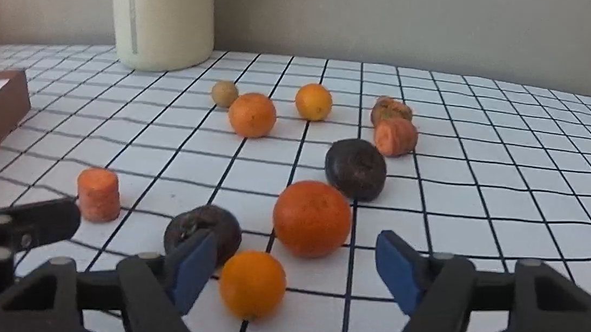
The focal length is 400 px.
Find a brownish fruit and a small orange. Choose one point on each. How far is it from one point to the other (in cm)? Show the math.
Brownish fruit: pixel (391, 109), depth ~ 33.4 cm
Small orange: pixel (253, 284), depth ~ 16.8 cm
Offset across the image ~ 13.4 cm
Depth offset = 33.4 - 16.8 = 16.6 cm
Straight-line distance = sqrt(offset across the image**2 + depth offset**2) = sqrt(13.4**2 + 16.6**2) = 21.3 cm
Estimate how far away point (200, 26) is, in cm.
47.3
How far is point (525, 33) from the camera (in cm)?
49.5
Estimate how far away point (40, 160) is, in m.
0.29
